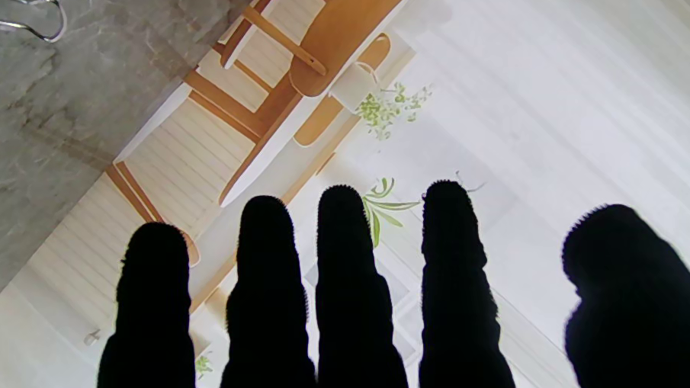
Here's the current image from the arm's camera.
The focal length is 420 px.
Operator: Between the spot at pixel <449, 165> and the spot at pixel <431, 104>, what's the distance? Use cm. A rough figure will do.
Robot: Around 7 cm
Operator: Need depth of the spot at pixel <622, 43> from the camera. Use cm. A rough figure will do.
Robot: Around 40 cm
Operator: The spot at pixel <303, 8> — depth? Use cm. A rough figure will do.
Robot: Around 44 cm
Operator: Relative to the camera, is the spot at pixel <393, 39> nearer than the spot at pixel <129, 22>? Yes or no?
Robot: No
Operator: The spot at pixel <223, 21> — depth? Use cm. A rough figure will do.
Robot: Around 43 cm
